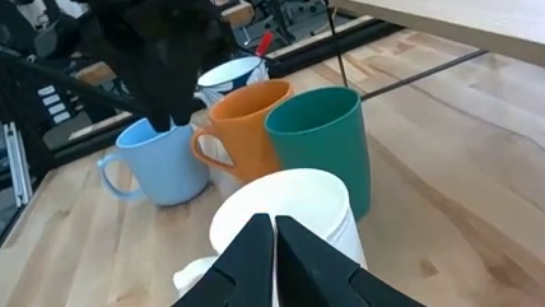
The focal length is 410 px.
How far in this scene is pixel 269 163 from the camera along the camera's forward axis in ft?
1.350

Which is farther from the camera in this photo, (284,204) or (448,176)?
(448,176)

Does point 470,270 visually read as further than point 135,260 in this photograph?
No

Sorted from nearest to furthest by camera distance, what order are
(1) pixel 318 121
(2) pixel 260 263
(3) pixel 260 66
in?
(2) pixel 260 263 < (1) pixel 318 121 < (3) pixel 260 66

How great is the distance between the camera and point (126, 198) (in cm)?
49.0

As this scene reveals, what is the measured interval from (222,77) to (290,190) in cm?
25.1

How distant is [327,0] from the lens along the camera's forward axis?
50.5cm

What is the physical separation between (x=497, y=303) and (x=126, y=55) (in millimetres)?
280

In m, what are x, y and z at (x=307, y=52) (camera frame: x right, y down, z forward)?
(0.063, -0.186, 0.781)

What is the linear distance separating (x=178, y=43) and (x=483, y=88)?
1.222 feet

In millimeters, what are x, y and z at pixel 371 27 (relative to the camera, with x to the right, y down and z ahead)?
(180, -231, 783)

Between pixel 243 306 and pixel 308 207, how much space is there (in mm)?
201

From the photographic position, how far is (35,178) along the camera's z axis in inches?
28.32

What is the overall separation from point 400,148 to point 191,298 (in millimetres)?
403

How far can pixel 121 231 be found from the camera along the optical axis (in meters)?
0.469

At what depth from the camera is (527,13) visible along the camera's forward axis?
0.804 feet

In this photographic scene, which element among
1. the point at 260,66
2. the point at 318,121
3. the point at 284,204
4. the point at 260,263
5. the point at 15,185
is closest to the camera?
the point at 260,263

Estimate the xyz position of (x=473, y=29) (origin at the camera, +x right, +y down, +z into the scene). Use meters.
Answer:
(0.117, -0.072, 0.254)

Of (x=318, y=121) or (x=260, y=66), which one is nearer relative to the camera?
(x=318, y=121)

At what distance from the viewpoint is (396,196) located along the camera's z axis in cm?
37.6

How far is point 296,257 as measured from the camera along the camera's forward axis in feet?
0.275

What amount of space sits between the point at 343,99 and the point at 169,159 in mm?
198

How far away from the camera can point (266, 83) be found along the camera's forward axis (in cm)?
44.8
